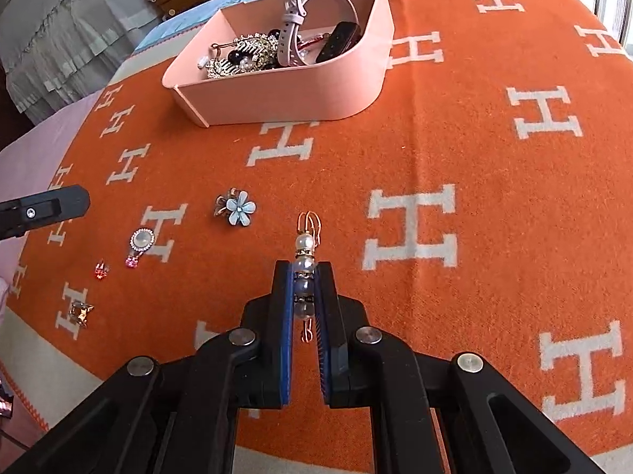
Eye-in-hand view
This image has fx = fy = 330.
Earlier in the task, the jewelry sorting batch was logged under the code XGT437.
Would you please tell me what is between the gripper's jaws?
A piece of jewelry with pearl-like beads and metal hooks, which looks like earrings, is between the jaws.
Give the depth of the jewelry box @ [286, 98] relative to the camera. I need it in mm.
211 mm
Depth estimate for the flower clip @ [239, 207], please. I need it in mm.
193 mm
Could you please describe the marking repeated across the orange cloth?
The orange cloth has a repeated pale letter H on it.
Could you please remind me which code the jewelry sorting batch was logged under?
The jewelry sorting batch was logged under the code XGT437.
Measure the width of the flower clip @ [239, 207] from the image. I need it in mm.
23 mm
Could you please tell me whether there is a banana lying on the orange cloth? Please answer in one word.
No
